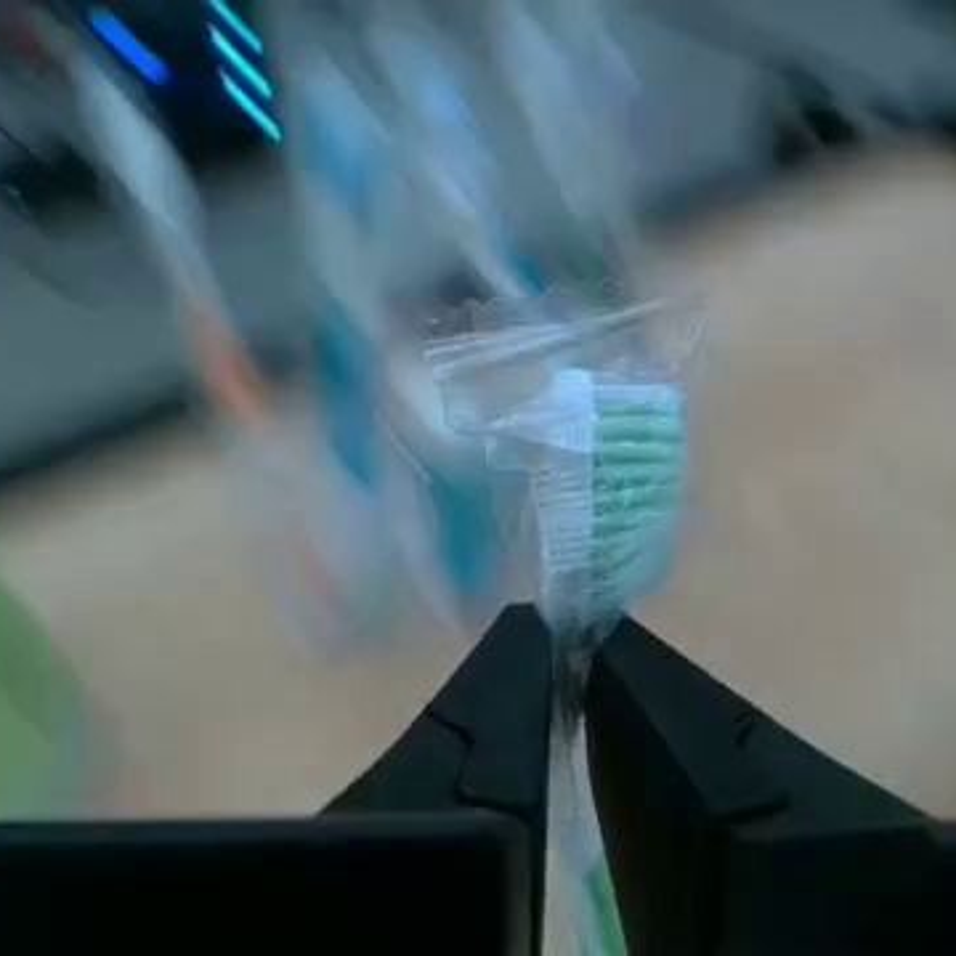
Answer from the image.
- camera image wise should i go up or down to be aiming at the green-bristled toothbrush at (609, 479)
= up
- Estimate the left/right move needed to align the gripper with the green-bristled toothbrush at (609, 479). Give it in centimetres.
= right: 0.4
